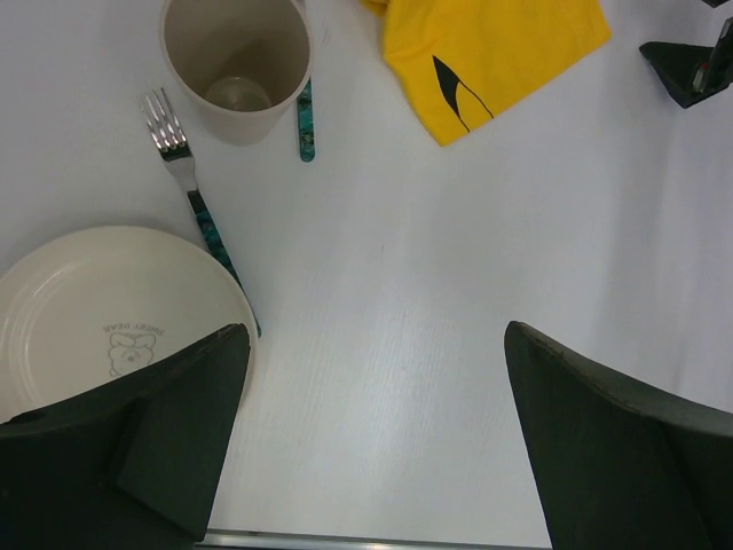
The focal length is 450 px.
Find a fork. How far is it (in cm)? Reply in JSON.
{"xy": [172, 142], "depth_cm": 36.5}
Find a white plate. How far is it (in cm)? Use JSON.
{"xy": [105, 300], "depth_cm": 35.2}
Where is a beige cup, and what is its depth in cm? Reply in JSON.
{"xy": [237, 54], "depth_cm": 34.2}
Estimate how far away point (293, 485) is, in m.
0.404
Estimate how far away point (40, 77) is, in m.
0.339
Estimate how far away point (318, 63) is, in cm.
39.9
